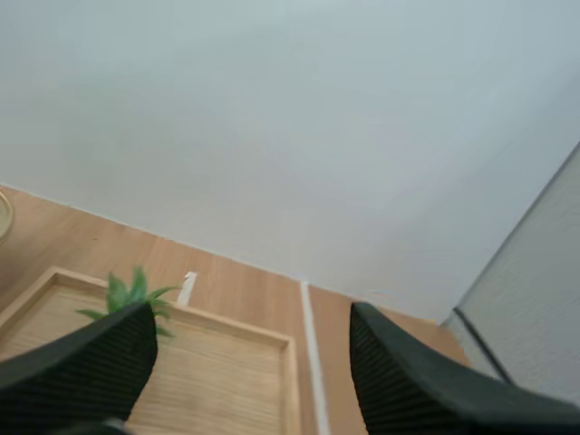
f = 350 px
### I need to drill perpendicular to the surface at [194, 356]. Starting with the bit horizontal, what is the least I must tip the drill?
89 degrees.

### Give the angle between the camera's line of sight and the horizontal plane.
23 degrees.

